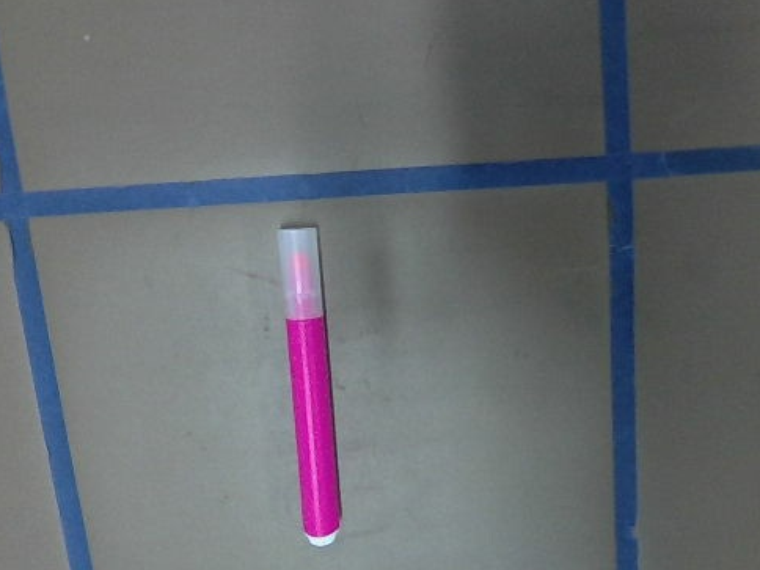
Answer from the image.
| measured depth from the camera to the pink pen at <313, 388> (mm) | 297 |
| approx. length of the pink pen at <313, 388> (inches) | 5 |
